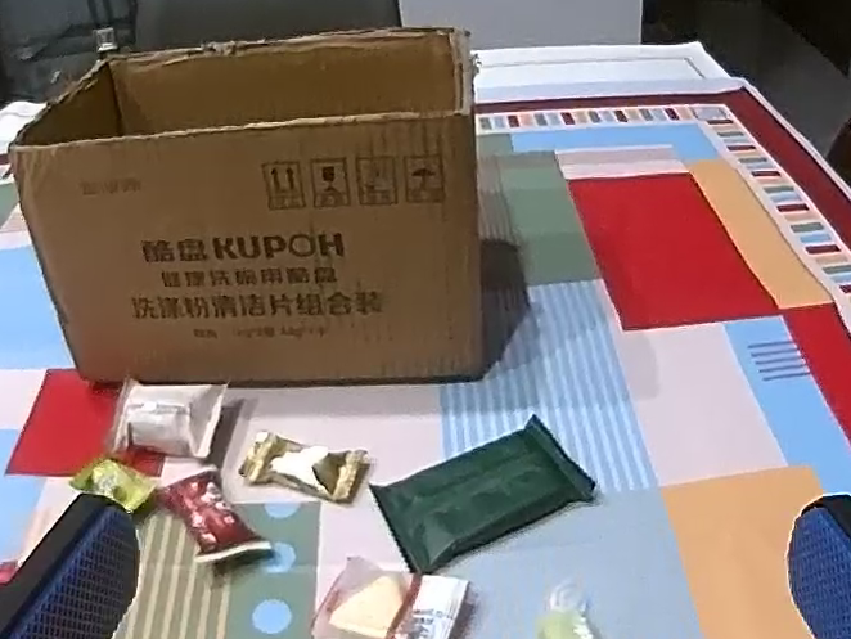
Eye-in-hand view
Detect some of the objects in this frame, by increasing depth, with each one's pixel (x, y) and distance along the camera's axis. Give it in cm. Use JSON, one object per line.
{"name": "red candy packet", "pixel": [219, 531], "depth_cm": 32.4}
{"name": "dark green snack packet", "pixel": [482, 495], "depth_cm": 34.7}
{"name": "gold candy packet", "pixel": [107, 476], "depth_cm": 35.2}
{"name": "cardboard box", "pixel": [298, 210], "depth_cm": 36.0}
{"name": "gold candy packet", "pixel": [270, 459], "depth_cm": 37.3}
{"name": "white wrapped snack", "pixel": [172, 421], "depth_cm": 37.3}

